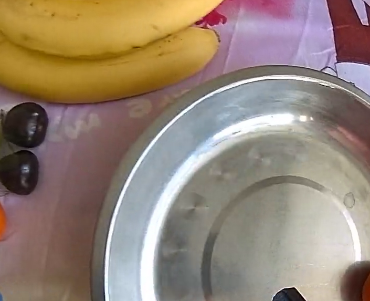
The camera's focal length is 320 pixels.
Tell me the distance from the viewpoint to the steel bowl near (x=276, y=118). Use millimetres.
Approximately 205mm.
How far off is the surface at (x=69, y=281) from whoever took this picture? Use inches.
Roughly 7in.
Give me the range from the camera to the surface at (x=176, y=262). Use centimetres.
The camera is 18cm from the surface at (x=176, y=262).
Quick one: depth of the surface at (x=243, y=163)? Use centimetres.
Close to 20cm.
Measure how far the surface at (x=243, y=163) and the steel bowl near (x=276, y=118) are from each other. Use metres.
I get 0.04m.
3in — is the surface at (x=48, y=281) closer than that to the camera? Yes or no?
No
